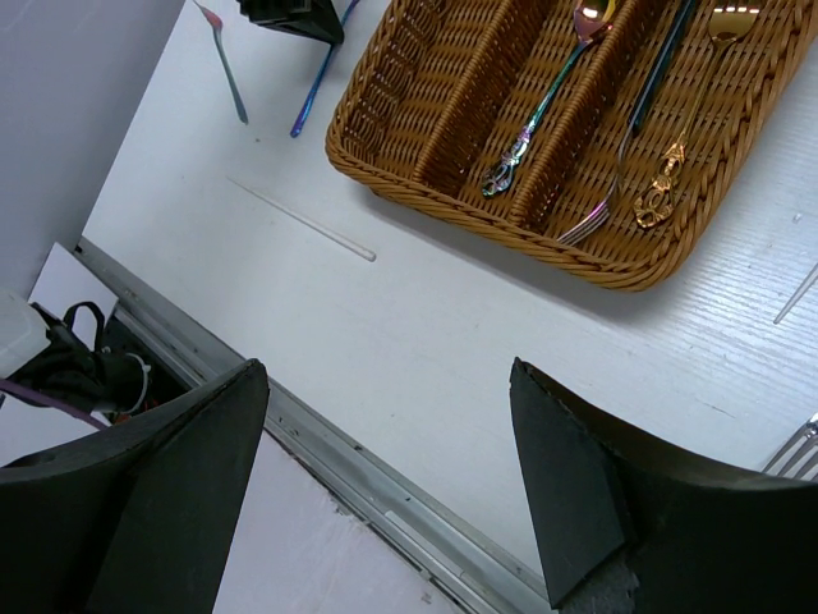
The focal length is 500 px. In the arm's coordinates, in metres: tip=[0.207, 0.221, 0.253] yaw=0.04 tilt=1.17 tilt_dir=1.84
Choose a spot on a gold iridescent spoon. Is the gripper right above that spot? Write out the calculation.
Gold iridescent spoon: at (501, 173)
Where the gripper would land: (558, 407)
Error right in the picture: about -0.030 m
Error up in the picture: about 0.181 m
Picture right, in the arm's axes = (cos(yaw), sin(yaw)) = (cos(0.04), sin(0.04)) = (0.999, 0.040)
Picture up, in the arm's axes = (-sin(yaw), cos(yaw)) = (-0.040, 0.999)
Move = error right * picture right + error up * picture up = -0.030 * (0.999, 0.040) + 0.181 * (-0.040, 0.999) = (-0.037, 0.180) m
Goal = tip + move = (0.207, 0.221) + (-0.037, 0.180) = (0.170, 0.401) m
Length of the move = sqrt((-0.037)^2 + 0.180^2) = 0.184 m
Lined up (within 0.02 m)? 0.184 >= 0.02, so no
